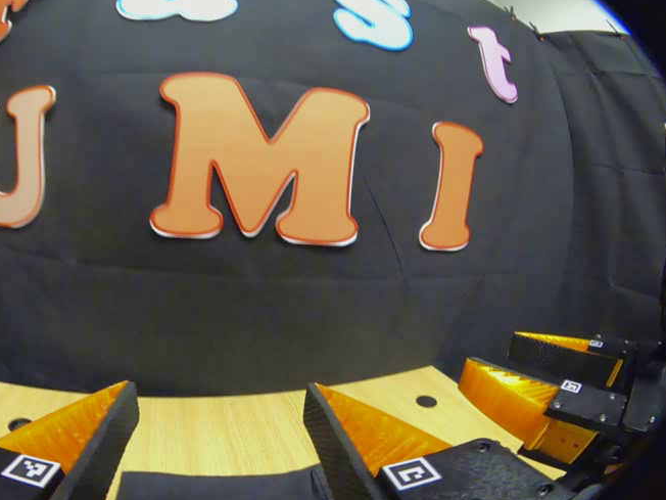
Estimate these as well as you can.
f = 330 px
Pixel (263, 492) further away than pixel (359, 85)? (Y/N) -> N.
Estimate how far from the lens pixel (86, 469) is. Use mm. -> 51 millimetres.
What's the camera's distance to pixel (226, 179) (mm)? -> 373 millimetres.
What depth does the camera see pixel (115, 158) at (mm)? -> 332 millimetres.
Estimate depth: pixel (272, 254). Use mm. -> 418 millimetres.
